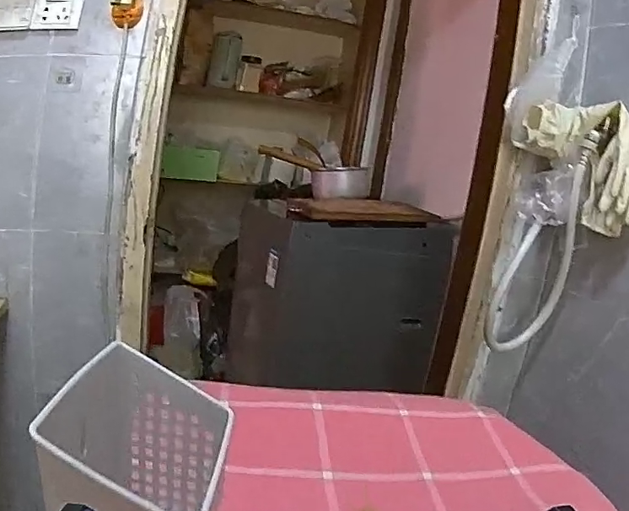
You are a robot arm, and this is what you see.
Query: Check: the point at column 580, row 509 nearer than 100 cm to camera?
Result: Yes
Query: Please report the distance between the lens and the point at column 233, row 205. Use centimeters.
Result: 215.8 cm
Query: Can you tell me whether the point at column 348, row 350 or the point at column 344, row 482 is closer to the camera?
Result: The point at column 344, row 482
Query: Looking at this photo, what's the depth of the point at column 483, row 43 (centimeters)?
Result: 142.6 cm
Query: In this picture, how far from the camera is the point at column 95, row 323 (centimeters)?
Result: 84.9 cm
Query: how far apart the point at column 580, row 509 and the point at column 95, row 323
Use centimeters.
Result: 79.1 cm
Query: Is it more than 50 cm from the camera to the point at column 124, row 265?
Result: Yes
